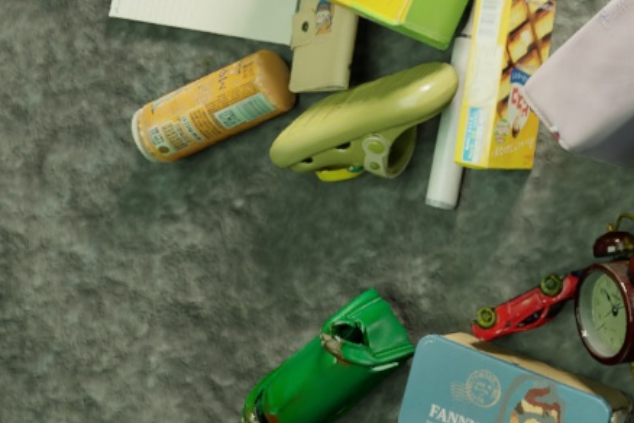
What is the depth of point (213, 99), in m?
1.149
